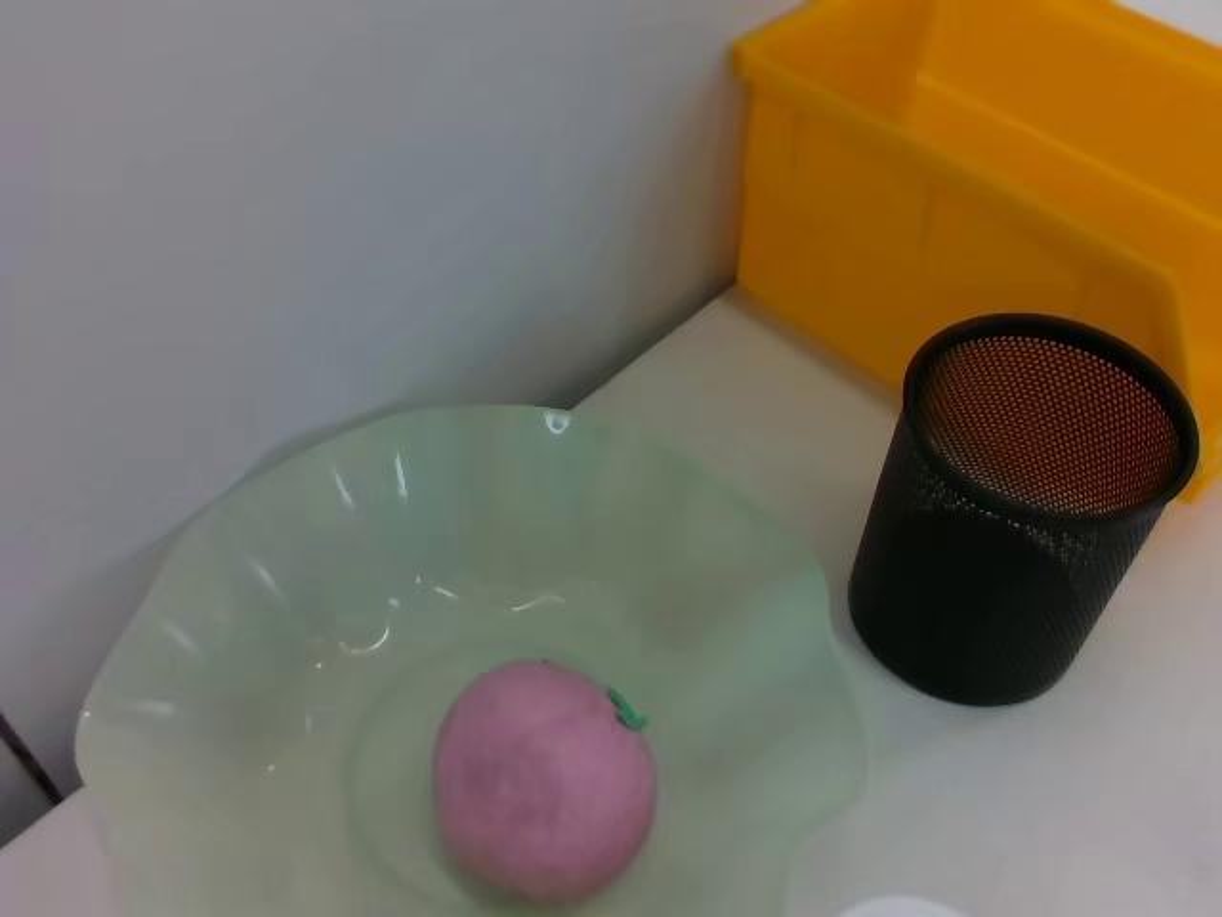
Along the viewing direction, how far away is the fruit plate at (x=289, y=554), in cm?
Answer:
37.6 cm
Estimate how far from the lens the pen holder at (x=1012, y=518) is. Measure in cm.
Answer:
31.8 cm
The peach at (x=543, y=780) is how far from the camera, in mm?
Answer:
307 mm
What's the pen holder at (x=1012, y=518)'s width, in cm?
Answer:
7.8 cm
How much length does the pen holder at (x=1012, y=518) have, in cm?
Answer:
12.6 cm
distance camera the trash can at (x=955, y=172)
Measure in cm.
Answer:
39.2 cm
